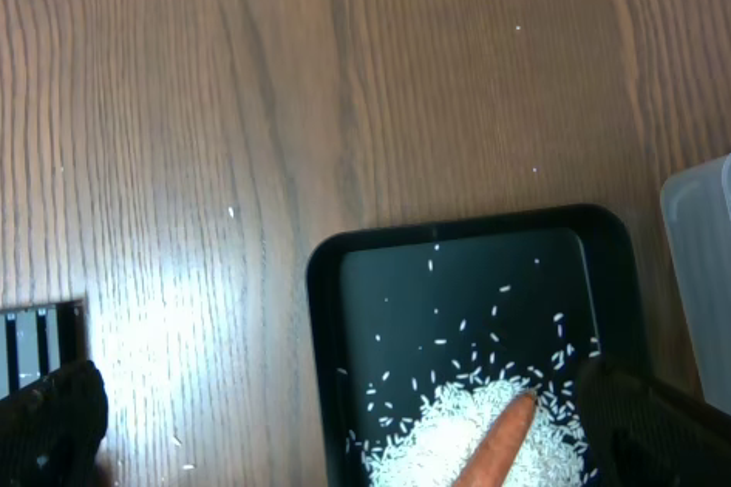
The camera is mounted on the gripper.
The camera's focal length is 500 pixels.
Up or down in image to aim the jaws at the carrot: Down
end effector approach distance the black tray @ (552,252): 8.1 inches
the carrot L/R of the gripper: Right
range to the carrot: 11.4 inches
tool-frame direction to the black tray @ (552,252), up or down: Down
